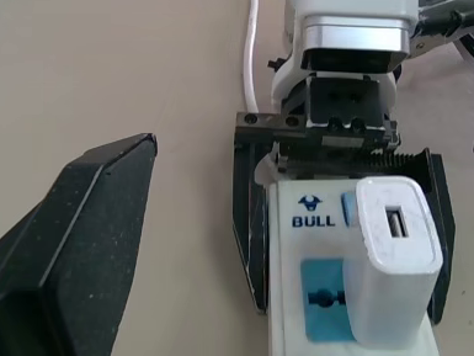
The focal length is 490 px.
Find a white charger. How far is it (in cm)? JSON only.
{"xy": [393, 267], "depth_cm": 13.9}
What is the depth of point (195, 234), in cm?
24.8
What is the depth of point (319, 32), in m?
0.192
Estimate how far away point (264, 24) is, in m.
0.417
